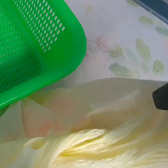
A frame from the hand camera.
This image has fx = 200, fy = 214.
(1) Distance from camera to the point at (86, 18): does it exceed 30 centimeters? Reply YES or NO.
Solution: YES
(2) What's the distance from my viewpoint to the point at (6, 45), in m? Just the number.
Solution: 0.343
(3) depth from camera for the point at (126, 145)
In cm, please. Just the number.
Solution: 19.9
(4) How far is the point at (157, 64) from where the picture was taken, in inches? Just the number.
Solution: 19.4
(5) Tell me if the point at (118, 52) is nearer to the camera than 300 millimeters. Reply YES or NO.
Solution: NO
